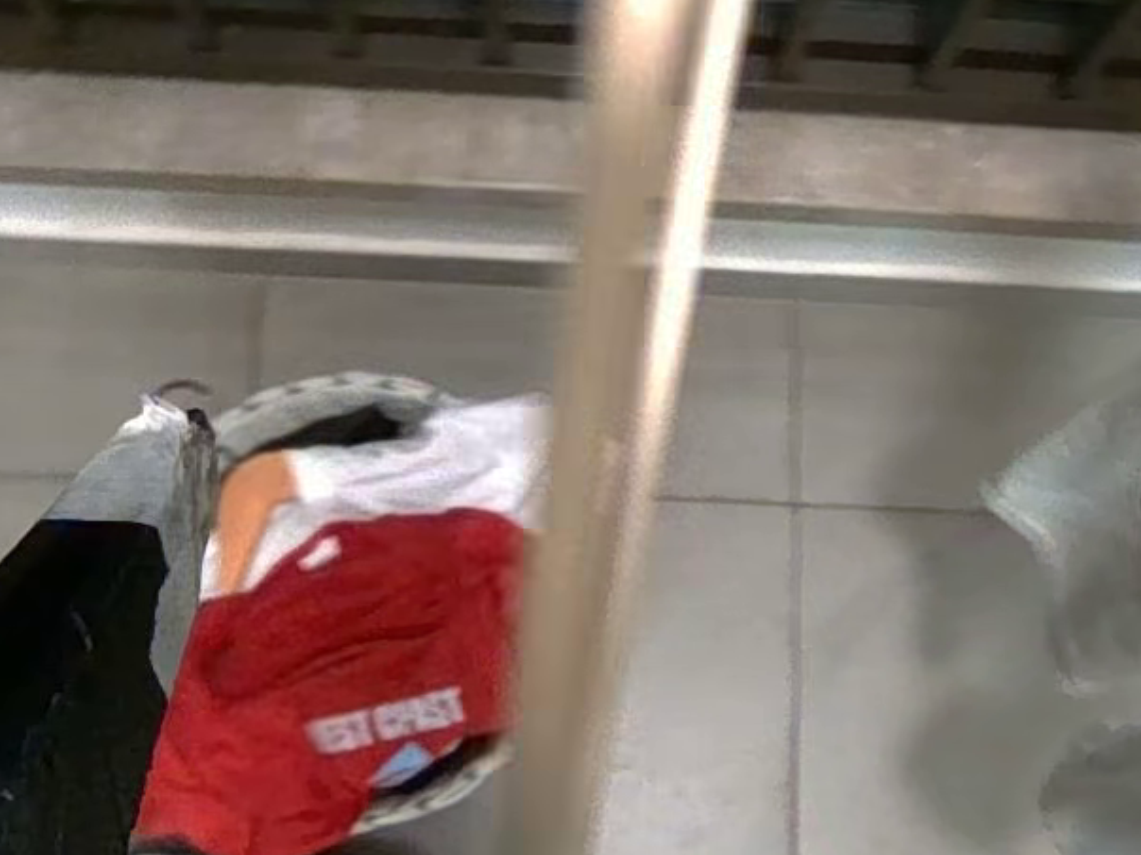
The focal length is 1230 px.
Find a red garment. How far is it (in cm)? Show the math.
Location: (344, 665)
Endpoints: (262, 580), (382, 767)
Apparent size = sqrt((382 - 262)^2 + (767 - 580)^2) = 222 px
Physical size: about 17.2 cm
Depth = focal length * physical size / apparent size = 1230 * 17.2 / 222 = 95.3 cm
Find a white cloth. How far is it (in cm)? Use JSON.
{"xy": [461, 461], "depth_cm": 96.8}
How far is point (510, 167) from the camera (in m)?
1.101
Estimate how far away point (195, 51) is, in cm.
106.4
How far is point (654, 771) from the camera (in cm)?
127.0
